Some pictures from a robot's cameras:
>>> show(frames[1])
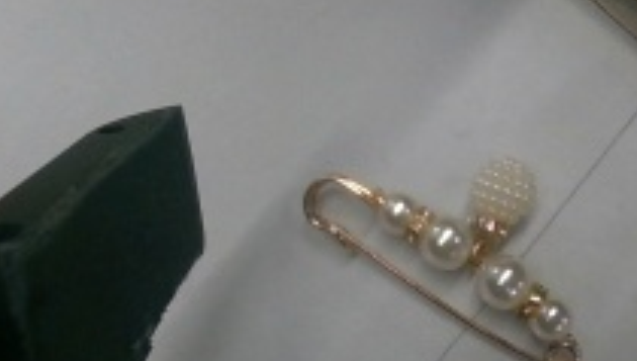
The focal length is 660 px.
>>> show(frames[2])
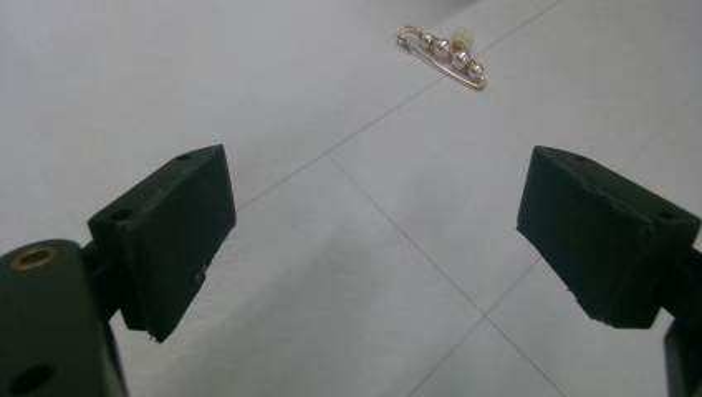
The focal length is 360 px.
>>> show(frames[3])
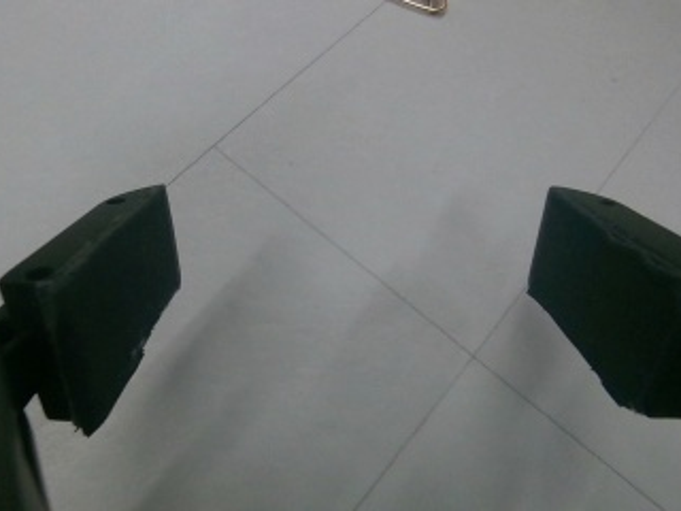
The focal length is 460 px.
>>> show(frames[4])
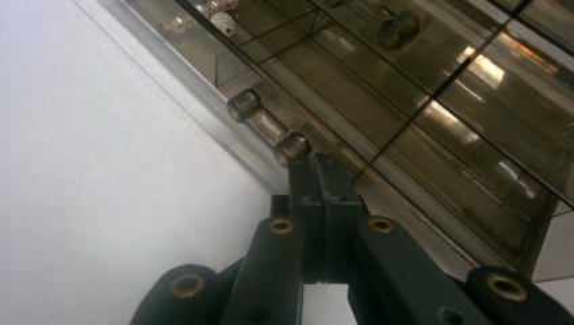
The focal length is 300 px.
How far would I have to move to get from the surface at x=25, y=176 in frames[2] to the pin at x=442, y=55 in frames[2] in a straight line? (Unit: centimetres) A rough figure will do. About 20 cm.
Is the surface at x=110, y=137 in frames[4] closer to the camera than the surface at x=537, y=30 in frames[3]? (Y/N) Y.
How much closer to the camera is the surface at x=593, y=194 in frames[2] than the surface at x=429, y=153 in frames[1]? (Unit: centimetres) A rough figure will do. 6 cm.
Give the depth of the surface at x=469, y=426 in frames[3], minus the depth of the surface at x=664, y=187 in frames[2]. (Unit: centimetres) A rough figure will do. -5 cm.
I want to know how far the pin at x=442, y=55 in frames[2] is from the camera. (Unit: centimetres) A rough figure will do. About 19 cm.
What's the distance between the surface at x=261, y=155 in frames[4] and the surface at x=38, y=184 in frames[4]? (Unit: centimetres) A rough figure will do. About 8 cm.
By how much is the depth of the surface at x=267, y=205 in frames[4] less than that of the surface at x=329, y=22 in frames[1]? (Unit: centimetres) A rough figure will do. 2 cm.
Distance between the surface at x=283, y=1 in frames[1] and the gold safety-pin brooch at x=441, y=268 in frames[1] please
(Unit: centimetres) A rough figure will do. About 6 cm.
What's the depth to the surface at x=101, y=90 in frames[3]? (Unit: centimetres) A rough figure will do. About 14 cm.
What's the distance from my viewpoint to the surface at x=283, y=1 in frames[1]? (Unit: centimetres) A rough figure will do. About 14 cm.
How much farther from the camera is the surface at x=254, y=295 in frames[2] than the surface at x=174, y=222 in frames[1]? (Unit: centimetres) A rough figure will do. 4 cm.
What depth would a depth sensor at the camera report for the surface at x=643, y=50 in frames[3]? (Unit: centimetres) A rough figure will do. About 15 cm.
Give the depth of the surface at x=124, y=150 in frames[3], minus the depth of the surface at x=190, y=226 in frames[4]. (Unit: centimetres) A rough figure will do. 3 cm.
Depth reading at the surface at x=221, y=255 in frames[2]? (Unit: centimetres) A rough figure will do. About 14 cm.
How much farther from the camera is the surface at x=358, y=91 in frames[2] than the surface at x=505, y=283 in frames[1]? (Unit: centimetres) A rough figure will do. 7 cm.
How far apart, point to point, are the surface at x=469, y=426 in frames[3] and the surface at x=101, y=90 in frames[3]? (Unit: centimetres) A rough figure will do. About 15 cm.
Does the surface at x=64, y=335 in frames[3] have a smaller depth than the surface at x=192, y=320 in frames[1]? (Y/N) Y.
